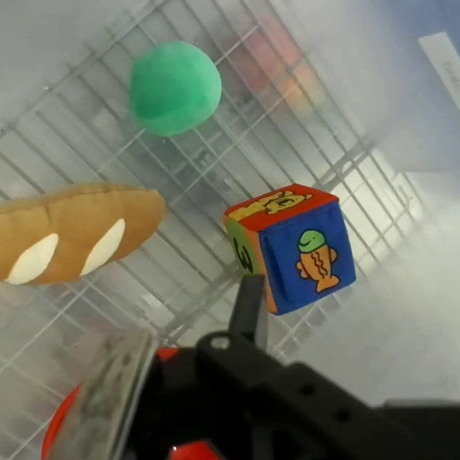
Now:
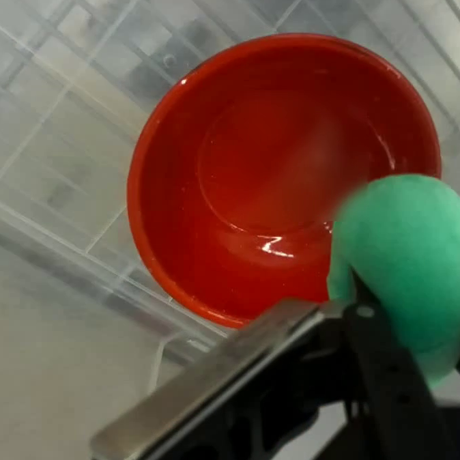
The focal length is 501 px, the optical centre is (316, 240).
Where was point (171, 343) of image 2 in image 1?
out of view
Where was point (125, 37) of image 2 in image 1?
[47, 337]
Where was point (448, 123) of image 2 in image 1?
hidden
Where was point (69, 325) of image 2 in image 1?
out of view
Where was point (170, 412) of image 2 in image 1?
on the gripper
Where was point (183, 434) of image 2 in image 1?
on the gripper
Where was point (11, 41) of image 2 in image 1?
out of view
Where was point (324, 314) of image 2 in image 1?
on the gripper
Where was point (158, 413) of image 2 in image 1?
on the gripper
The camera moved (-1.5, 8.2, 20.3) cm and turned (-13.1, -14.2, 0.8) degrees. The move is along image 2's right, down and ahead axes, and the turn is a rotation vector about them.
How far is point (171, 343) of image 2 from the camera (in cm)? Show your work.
In image 1: out of view, so can't triangulate
Estimated depth ≈ 33.3 cm
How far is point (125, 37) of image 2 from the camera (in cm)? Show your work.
In image 1: (47, 337)
Lens distortion: small
With the camera's turn undone = (47, 337) rotated by (13.1, 14.2, -0.8) degrees = (195, 220)
Parallax in y = 220 − 37 = 183 px
Pixels from centre = 220 − 240 = -20 px
Depth = (focal length × move down − pixels from centre × move ahead) / parallax = (501 × 8.2 − (-20) × 20.3) / 183 = (4108.2 − (-406)) / 183 = 4514.2 / 183 = 24.7 cm
